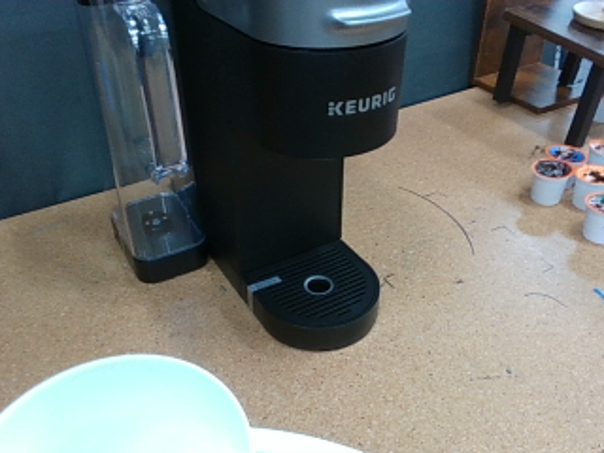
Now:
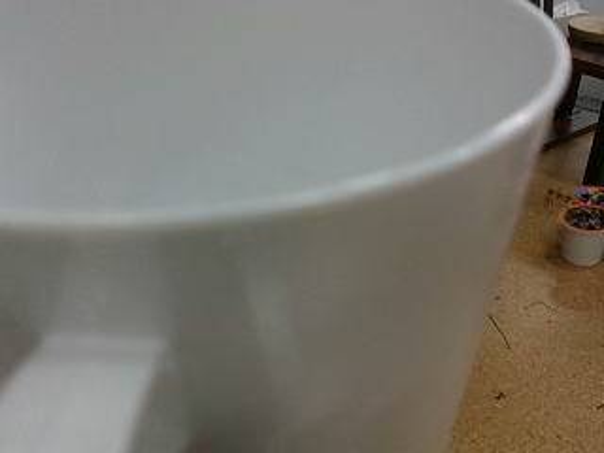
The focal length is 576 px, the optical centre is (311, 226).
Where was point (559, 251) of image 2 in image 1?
[529, 193]
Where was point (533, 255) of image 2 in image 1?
[508, 194]
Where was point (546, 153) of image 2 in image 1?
[542, 115]
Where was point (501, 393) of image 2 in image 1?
[460, 280]
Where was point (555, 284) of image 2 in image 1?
[520, 215]
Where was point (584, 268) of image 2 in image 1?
[545, 207]
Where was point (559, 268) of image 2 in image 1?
[526, 205]
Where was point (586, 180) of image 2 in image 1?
[568, 140]
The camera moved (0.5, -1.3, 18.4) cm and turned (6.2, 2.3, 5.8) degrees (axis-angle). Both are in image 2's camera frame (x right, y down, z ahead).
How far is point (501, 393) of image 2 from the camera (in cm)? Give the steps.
In image 1: (460, 280)
Lens distortion: small
With the camera's turn undone = (460, 280) rotated by (-6.2, -2.3, -5.8) degrees = (445, 328)
Parallax in y = 328 - 393 = -65 px
Pixels from centre = 328 - 226 = 102 px
Depth = (focal length · move down - pixels from centre · move ahead) / parallax = (576 · (-1.3) - 102 · 18.4) / (-65) = (-748.8 - 1876.8) / (-65) = -2625.6 / (-65) = 40.4 cm
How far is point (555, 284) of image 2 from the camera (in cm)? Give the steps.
In image 1: (520, 215)
Lens distortion: small
With the camera's turn undone = (520, 215) rotated by (-6.2, -2.3, -5.8) degrees = (496, 257)
Parallax in x = 496 - 555 = -59 px
Pixels from centre = 496 - 311 = 185 px
Depth = (focal length · move right - pixels from centre · move ahead) / parallax = (576 · 0.5 - 185 · 18.4) / (-59) = (288 - 3404) / (-59) = -3116 / (-59) = 52.8 cm
